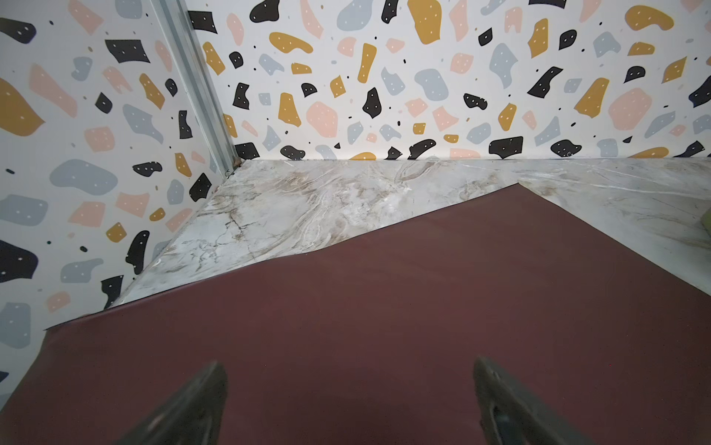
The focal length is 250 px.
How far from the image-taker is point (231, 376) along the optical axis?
190mm

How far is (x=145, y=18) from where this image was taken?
341mm

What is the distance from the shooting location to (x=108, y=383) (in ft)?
0.630

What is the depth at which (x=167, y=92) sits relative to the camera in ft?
1.238

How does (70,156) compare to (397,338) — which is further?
(70,156)

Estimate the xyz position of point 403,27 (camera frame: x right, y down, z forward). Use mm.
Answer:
(77, -285, 366)

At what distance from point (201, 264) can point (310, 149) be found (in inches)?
11.60

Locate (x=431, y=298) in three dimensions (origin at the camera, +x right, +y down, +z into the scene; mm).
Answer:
(74, 55, 229)

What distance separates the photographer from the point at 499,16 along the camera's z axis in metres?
0.350

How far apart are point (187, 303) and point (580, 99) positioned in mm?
611

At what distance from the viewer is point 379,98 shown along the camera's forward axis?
1.396 feet

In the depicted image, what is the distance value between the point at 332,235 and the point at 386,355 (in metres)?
0.148

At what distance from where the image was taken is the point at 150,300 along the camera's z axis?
248 mm

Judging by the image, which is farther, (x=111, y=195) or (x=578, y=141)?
(x=578, y=141)

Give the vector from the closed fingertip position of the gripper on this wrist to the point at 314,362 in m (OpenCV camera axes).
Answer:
(-0.027, 0.042, 0.100)

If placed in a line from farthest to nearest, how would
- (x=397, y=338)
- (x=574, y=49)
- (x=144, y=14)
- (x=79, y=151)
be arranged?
(x=574, y=49), (x=144, y=14), (x=79, y=151), (x=397, y=338)

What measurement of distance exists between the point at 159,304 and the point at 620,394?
14.89 inches

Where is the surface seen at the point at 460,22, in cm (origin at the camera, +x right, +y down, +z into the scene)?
(15.8, -28.4, 35.8)

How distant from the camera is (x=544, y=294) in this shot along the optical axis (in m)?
0.226

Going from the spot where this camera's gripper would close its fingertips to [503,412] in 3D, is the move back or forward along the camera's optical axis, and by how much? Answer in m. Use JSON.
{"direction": "back", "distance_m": 0.019}

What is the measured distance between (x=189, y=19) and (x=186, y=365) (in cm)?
45.7

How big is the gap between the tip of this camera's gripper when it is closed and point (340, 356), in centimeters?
11.0

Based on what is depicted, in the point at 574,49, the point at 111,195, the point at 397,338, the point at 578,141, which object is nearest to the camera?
the point at 397,338

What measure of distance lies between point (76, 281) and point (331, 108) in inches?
15.92

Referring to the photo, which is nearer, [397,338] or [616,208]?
[397,338]

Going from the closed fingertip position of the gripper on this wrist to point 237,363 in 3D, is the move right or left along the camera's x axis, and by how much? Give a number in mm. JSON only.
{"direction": "left", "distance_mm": 89}

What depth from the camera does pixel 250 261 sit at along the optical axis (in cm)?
27.9
